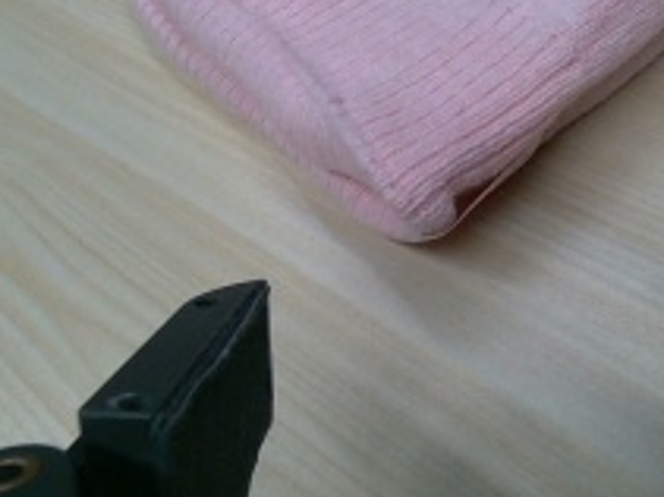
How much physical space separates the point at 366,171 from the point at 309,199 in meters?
0.039

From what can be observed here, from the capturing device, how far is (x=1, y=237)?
18.9 centimetres

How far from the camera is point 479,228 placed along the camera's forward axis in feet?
0.467

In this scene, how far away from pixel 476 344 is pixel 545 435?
0.022 metres

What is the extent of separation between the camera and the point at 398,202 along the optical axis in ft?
0.395

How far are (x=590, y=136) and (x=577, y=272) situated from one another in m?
0.034

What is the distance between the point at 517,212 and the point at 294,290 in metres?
0.051

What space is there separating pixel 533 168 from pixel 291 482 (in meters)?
0.082

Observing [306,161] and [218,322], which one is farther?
[306,161]

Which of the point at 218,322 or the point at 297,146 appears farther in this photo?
the point at 297,146

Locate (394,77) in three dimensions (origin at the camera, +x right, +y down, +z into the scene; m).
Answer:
(0.013, -0.034, 0.137)

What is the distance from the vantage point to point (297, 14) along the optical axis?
0.551 ft

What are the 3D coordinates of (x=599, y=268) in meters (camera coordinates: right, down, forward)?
(0.052, 0.004, 0.128)

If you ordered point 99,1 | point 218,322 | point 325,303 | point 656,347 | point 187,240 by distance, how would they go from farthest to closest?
1. point 99,1
2. point 187,240
3. point 325,303
4. point 656,347
5. point 218,322

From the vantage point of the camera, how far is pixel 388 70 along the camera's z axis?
5.48 inches

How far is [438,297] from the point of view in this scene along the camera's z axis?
137 millimetres

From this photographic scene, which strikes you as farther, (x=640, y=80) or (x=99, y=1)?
(x=99, y=1)

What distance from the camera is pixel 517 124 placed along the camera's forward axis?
0.401 feet

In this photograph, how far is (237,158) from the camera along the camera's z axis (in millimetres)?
176

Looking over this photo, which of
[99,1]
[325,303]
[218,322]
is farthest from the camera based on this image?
[99,1]

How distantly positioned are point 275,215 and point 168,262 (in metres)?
0.027

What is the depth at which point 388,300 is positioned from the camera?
0.461 feet

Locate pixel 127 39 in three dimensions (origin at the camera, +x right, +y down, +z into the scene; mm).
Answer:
(-60, -62, 217)
